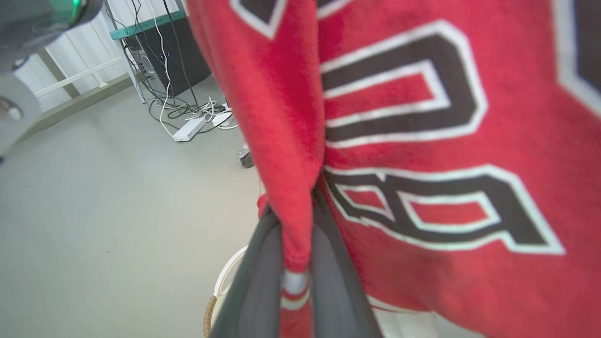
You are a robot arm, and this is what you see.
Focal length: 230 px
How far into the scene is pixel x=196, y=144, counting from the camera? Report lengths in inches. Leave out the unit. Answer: 44.5
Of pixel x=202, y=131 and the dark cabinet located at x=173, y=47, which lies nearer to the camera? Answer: pixel x=202, y=131
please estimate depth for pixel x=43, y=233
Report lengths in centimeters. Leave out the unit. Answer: 84.2
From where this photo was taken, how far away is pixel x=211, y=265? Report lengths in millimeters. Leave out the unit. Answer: 615
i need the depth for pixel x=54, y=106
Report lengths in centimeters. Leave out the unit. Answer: 177.1
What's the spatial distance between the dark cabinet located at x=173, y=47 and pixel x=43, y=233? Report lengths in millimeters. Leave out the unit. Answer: 1379
